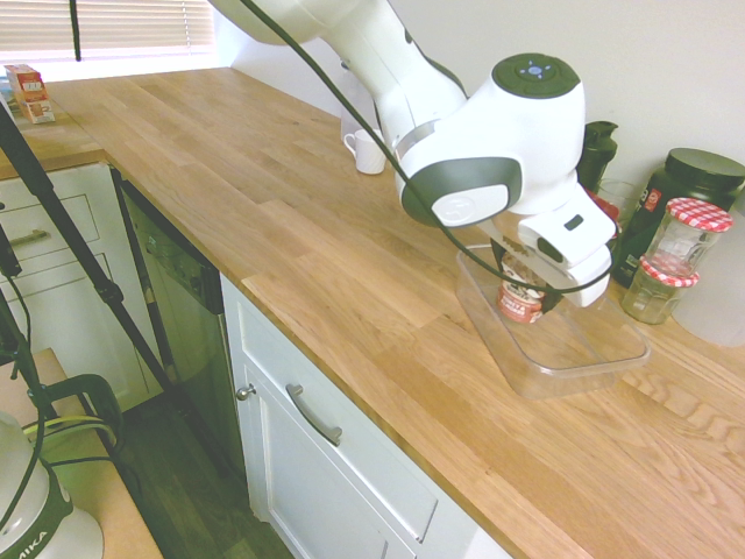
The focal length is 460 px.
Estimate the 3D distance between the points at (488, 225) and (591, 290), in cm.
15.3
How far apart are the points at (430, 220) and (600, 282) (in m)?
0.20
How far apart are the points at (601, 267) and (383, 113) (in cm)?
27.2
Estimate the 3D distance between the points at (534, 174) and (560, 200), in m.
0.05
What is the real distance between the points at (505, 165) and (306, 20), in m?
0.20
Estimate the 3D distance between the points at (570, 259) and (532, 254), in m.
0.09
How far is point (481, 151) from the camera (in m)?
0.39
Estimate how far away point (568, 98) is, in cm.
35.8
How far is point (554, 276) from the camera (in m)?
0.52
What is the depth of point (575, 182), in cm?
44.4
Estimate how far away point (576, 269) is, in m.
0.46
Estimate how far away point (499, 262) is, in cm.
63.9
